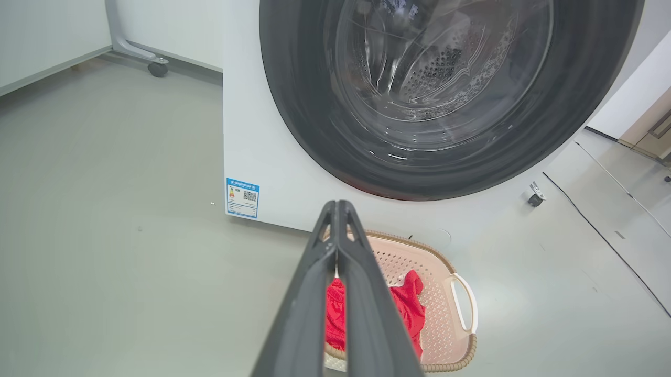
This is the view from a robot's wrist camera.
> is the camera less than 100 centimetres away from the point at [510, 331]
yep
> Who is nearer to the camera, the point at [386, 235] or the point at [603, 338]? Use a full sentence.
Between the point at [386, 235] and the point at [603, 338], the one more in the foreground is the point at [386, 235].
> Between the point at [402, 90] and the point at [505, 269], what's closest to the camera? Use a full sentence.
In this photo, of the point at [402, 90] and the point at [505, 269], the one closer to the camera is the point at [402, 90].
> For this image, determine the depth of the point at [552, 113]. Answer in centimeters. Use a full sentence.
From the lens, the point at [552, 113] is about 38 centimetres away.
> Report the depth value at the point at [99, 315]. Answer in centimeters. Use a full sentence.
The point at [99, 315] sits 39 centimetres from the camera.
